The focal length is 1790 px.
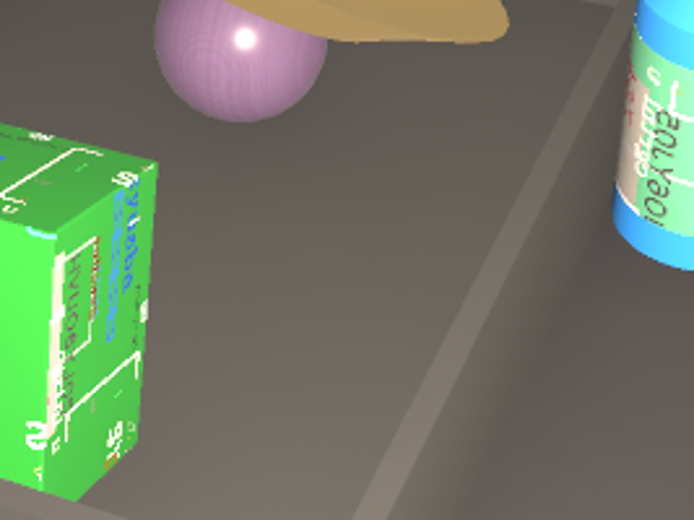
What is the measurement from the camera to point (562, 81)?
722mm

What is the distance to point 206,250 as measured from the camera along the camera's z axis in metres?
0.64

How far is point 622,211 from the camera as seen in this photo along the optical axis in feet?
2.13

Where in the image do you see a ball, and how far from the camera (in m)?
(232, 55), 0.657 m

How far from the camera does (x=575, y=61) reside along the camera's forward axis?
0.73 metres

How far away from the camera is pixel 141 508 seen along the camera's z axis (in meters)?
0.55

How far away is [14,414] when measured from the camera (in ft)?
1.65

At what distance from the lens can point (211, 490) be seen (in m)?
0.56
